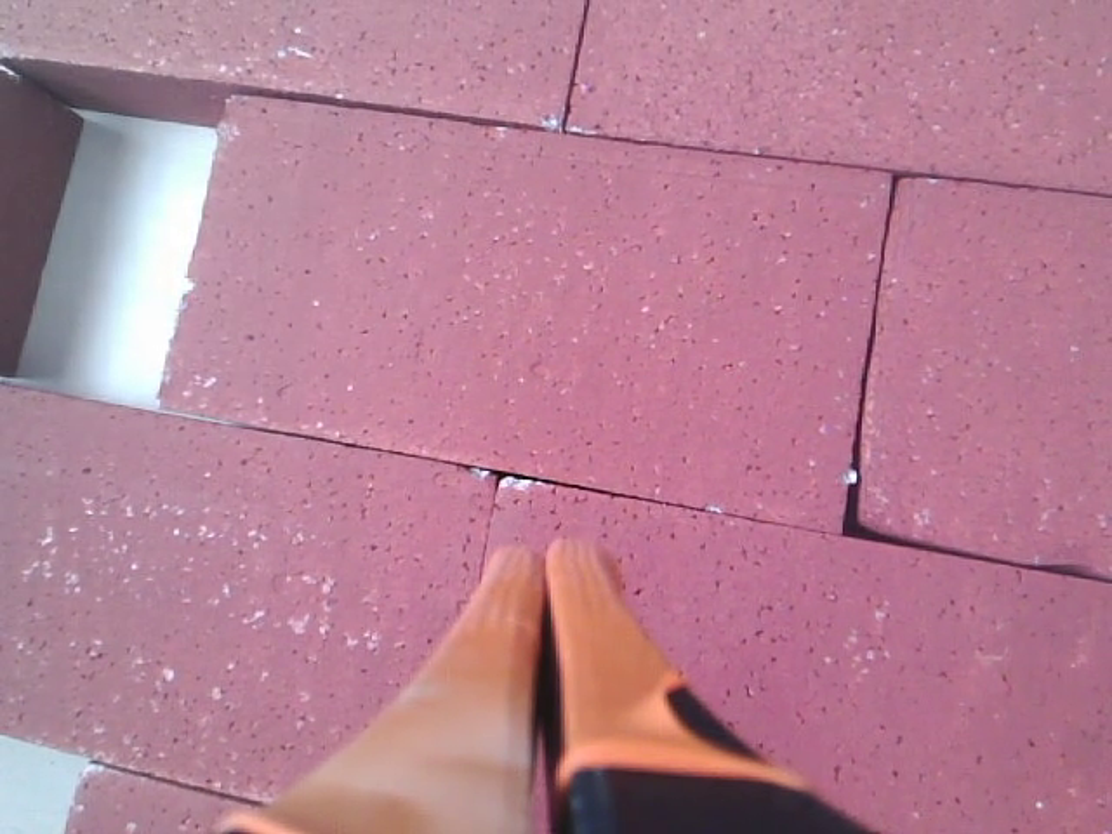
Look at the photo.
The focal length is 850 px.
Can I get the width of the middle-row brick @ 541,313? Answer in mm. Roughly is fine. Best guess: 116 mm.
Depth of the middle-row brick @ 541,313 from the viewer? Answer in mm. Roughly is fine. Estimated at 291 mm.
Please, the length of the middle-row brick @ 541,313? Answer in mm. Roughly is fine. 235 mm.
